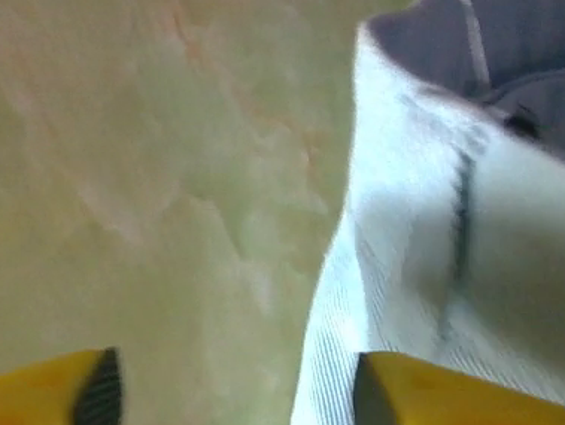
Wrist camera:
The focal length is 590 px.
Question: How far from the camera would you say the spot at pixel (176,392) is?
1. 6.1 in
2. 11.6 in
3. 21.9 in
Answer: 1

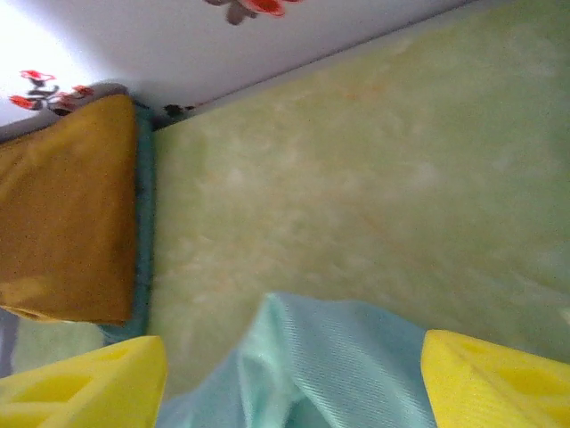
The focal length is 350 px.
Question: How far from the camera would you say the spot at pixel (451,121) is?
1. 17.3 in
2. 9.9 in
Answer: 2

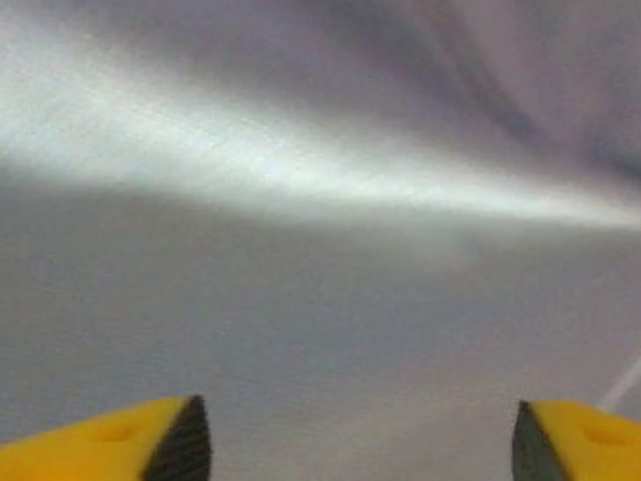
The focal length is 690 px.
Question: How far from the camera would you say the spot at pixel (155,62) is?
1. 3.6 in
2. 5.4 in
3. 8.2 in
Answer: 2

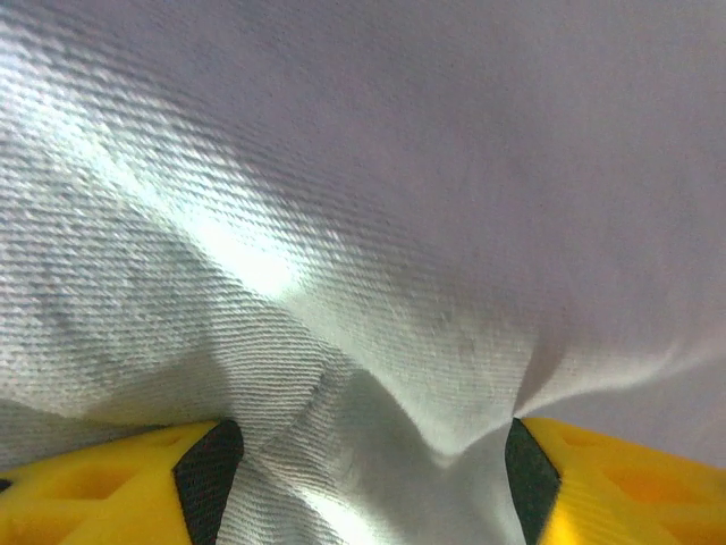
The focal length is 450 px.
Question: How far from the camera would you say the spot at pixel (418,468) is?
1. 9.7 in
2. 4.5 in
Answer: 2

